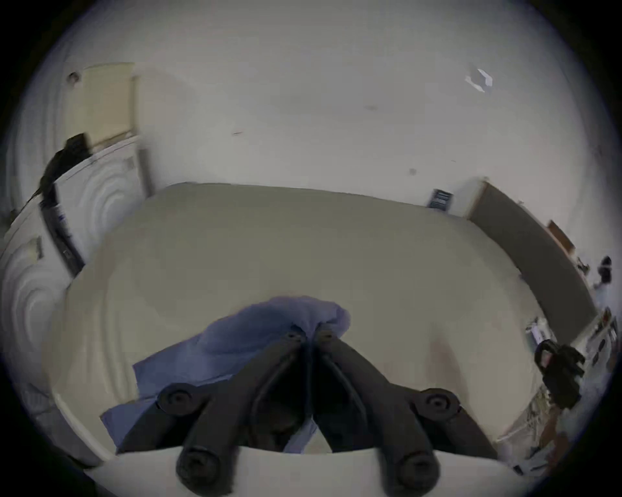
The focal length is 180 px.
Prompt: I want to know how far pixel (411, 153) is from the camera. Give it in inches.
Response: 32.2

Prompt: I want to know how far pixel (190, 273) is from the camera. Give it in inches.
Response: 15.7

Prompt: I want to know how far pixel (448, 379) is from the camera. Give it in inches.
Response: 10.2

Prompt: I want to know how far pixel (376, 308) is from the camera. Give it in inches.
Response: 15.6

